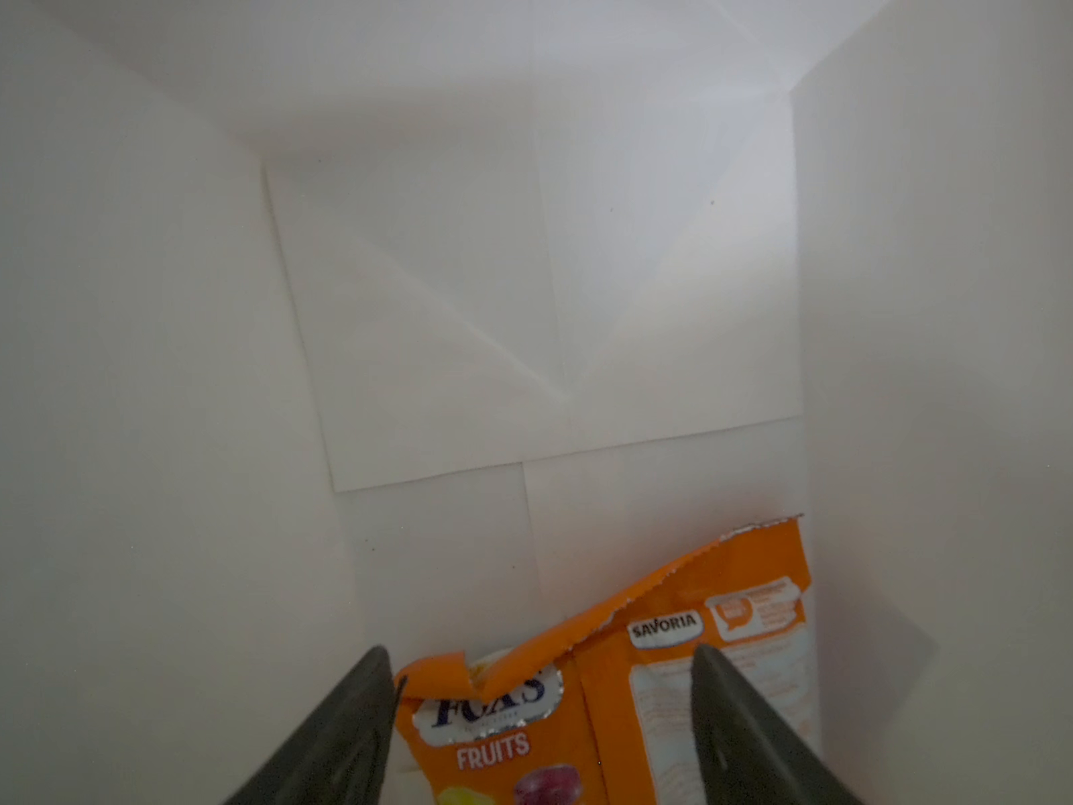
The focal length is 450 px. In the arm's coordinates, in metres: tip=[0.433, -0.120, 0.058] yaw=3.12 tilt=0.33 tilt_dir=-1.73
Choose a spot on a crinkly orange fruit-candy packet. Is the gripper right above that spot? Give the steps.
Crinkly orange fruit-candy packet: pixel (533, 732)
Where the gripper would land: (533, 556)
Error right in the picture: about -0.001 m
Error up in the picture: about -0.035 m
Picture right, in the arm's axes = (cos(yaw), sin(yaw)) = (cos(3.12), sin(3.12)) = (-1.000, 0.022)
Picture up, in the arm's axes = (-sin(yaw), cos(yaw)) = (-0.022, -1.000)
Move = error right * picture right + error up * picture up = -0.001 * (-1.000, 0.022) + (-0.035) * (-0.022, -1.000) = (0.002, 0.035) m
New position = tip + move = (0.433, -0.120) + (0.002, 0.035) = (0.435, -0.085) m
Length of the move = sqrt(0.002^2 + 0.035^2) = 0.035 m
Lined up (within 0.02 m)? 0.035 >= 0.02, so no
